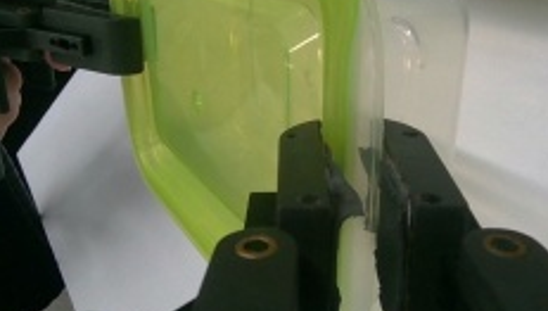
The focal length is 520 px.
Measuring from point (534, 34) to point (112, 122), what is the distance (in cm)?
31.8

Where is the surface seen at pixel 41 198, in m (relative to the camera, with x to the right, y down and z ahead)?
(-0.193, 0.035, 0.442)

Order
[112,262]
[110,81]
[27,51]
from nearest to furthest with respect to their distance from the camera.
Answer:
1. [27,51]
2. [112,262]
3. [110,81]

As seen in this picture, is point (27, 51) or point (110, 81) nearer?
point (27, 51)

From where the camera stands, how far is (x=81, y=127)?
0.45m

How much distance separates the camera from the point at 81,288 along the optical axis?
344 mm

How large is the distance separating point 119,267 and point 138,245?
0.02 metres

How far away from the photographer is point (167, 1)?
0.630 ft

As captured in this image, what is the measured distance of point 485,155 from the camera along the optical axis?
190 millimetres

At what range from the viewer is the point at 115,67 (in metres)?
0.21

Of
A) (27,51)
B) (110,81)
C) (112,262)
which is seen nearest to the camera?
(27,51)

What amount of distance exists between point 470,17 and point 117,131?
0.918 feet

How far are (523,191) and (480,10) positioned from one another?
0.09 m

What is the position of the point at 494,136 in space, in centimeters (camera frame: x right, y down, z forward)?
(8.4, -0.7, 19.0)

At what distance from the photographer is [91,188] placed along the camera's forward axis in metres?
0.39

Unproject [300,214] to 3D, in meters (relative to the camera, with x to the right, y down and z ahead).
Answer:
(0.004, 0.008, 0.074)

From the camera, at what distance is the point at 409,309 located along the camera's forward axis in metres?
0.08

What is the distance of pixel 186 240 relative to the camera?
0.956ft

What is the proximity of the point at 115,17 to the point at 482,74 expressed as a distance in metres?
0.15

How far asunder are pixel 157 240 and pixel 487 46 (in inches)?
8.27

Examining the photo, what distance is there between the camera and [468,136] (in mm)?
198
